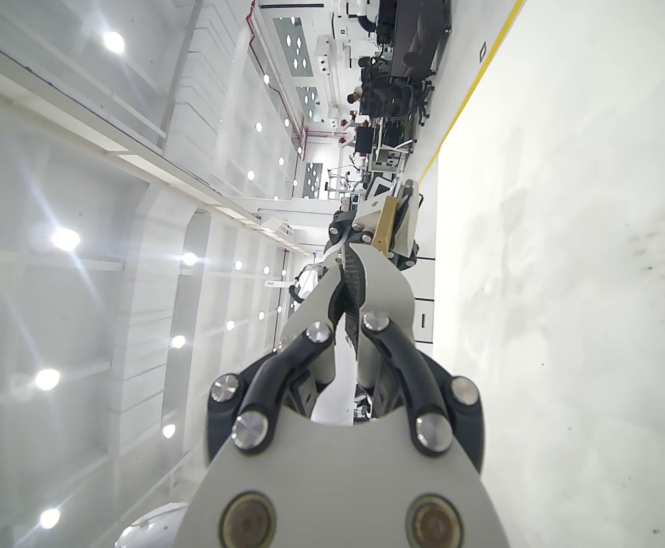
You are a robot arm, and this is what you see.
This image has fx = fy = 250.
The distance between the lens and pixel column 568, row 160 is 20.9 centimetres.
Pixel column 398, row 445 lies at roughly 5.9 centimetres from the camera.
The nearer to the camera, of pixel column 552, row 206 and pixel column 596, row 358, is pixel column 596, row 358.
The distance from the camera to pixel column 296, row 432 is 6.1 centimetres.
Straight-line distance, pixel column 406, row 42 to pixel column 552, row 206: 417.0 centimetres.
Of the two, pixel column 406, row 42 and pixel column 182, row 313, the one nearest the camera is pixel column 406, row 42.
